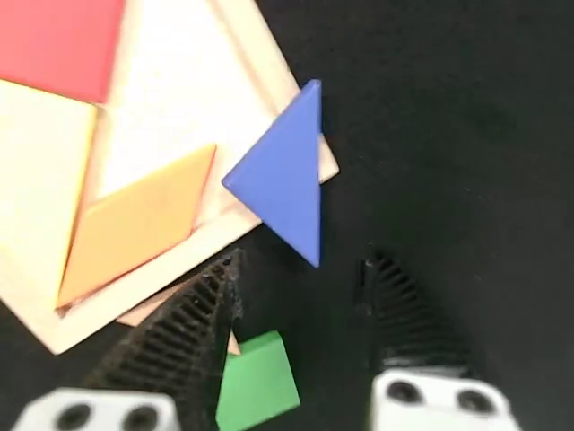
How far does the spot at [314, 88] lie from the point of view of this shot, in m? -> 0.141 metres
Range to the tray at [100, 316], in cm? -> 14.7 centimetres
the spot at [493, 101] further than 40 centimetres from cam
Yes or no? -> no
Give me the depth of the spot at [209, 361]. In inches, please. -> 3.4 inches
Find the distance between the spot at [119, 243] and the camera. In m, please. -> 0.141 metres
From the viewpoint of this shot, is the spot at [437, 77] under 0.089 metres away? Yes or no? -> no
